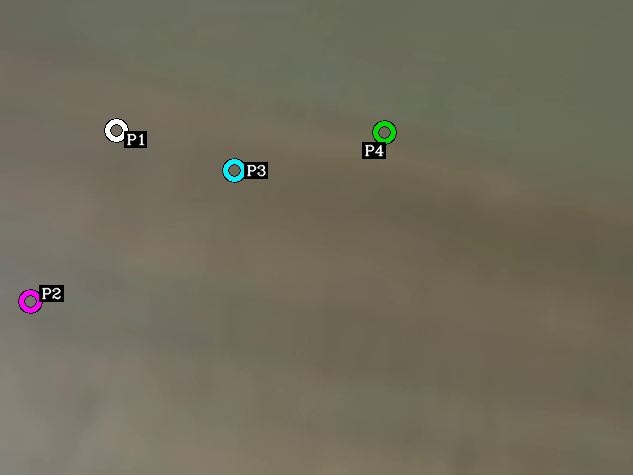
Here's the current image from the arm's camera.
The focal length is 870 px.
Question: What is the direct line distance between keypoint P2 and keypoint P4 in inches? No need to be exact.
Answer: 11 inches.

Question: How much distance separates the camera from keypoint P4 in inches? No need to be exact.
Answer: 25 inches.

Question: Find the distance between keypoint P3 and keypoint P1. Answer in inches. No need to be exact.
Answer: 3 inches.

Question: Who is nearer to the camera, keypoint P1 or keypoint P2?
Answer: Keypoint P2.

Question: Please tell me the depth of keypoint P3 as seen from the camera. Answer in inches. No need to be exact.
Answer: 23 inches.

